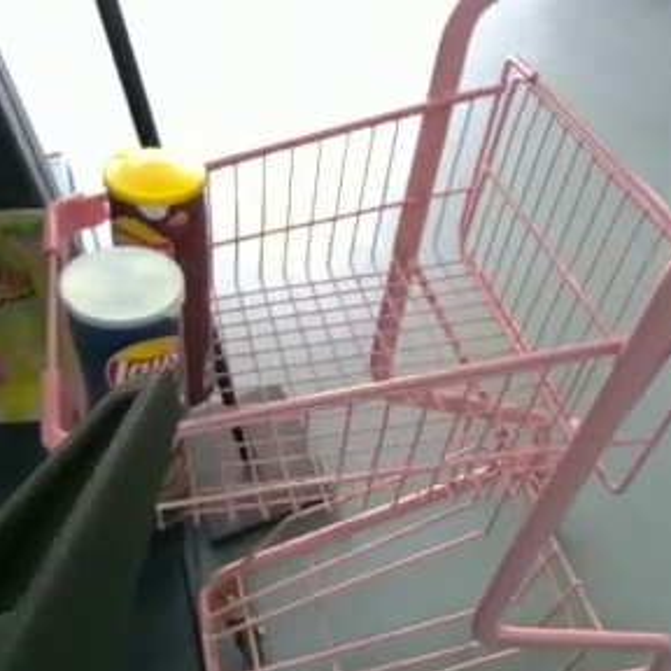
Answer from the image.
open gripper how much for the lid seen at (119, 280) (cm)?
My estimate is 6.5cm.

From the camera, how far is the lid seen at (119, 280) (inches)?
16.9in, roughly.

